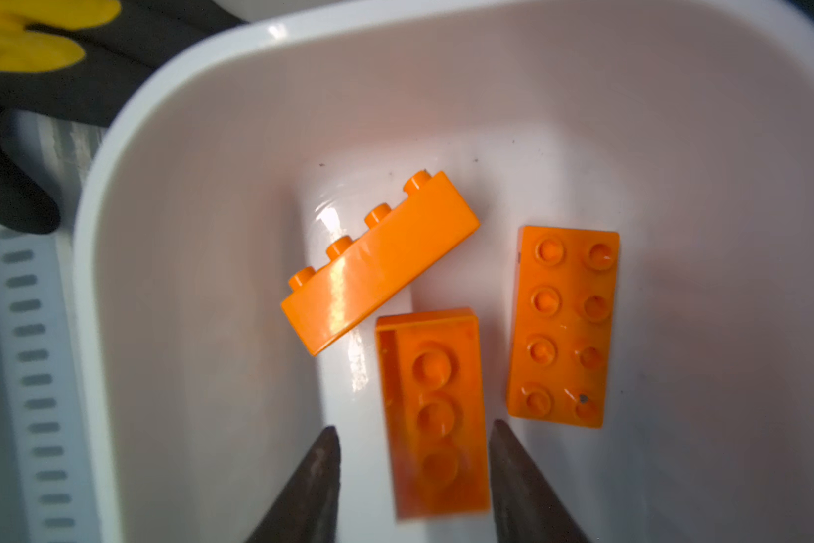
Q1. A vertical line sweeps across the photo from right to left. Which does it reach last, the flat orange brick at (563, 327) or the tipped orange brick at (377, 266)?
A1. the tipped orange brick

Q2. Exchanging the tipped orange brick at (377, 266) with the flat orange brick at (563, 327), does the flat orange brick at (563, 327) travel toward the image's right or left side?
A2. left

